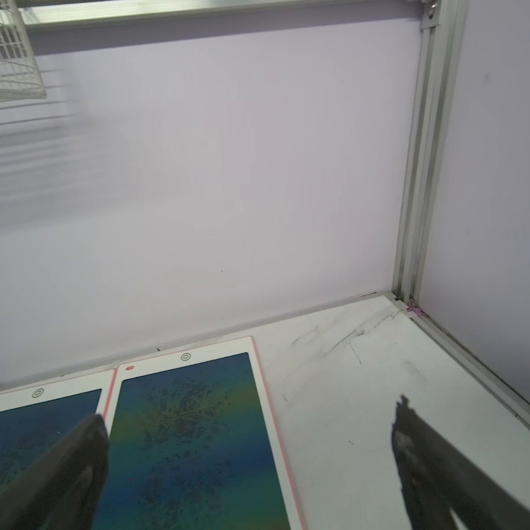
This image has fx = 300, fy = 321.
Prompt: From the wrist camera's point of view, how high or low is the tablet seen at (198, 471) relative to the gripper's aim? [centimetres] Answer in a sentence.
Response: Offset is 21.0cm down.

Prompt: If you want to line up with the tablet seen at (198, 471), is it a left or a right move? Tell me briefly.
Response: Confirmed: left.

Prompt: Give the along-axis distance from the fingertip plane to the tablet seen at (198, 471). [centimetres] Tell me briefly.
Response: About 10.8cm along the axis.

